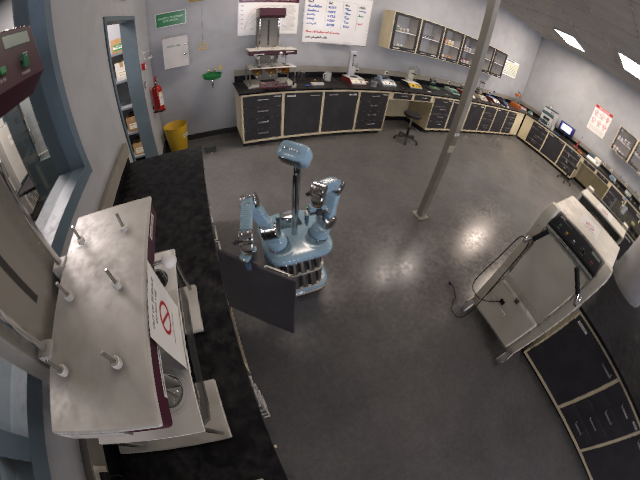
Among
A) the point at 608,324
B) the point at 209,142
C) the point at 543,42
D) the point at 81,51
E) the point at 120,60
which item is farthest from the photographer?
the point at 543,42

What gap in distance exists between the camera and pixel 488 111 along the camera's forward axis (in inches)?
199.87

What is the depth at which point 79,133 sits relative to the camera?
0.97 meters

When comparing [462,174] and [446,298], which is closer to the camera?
[446,298]

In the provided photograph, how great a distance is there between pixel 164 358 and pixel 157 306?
8.38 inches

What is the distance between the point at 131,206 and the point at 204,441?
0.84 m

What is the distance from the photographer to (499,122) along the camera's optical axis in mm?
5512

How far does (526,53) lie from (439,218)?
23.051 ft

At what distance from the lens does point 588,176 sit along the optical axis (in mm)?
4726

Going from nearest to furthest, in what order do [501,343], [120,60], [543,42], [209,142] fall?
[501,343] < [120,60] < [209,142] < [543,42]

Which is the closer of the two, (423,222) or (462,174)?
(423,222)

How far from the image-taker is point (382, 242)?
8.952ft

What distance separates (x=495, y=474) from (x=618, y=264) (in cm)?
229.5

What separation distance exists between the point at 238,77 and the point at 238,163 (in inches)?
57.12

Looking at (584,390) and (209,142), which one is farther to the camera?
(209,142)

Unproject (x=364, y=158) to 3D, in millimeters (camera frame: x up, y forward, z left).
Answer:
(1223, 3876, -668)

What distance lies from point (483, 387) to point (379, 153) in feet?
11.54

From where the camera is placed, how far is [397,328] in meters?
2.08

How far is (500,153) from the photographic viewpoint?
198.72 inches

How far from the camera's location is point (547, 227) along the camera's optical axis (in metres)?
1.38

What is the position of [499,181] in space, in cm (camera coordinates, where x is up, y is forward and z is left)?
(106.4, 406.5, -326.5)

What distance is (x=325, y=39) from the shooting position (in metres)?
3.50

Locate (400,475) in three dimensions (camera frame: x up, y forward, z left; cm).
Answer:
(-159.9, 127.4, -54.7)
